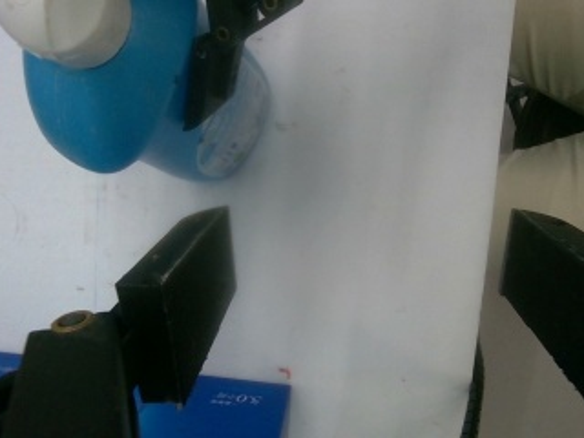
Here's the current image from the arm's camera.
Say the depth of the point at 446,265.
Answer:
289 millimetres
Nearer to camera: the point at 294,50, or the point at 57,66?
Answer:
The point at 57,66
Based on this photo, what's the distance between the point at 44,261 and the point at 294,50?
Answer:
249 millimetres
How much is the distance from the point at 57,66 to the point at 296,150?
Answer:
184 millimetres
